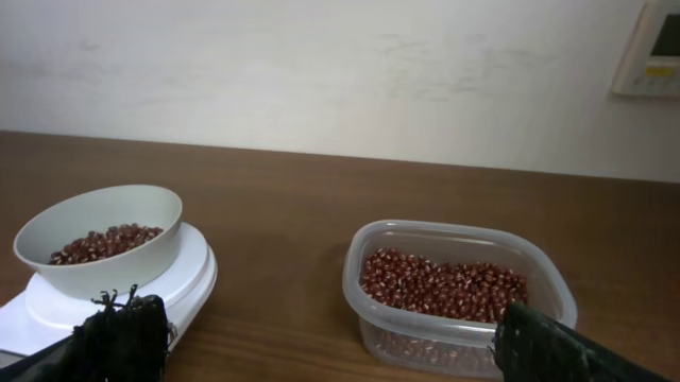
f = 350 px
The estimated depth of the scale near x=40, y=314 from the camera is 0.26 m.
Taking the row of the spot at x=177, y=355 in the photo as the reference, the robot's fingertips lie above it.
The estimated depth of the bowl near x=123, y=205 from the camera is 0.34 m.
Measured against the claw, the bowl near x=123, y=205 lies left.
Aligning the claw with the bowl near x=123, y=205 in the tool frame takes 0.21 m to the left and 0.08 m down.
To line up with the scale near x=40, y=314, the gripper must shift left.
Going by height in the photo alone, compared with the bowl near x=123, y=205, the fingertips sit lower.
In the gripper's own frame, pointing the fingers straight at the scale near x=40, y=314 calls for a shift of 0.23 m to the left and 0.12 m down.
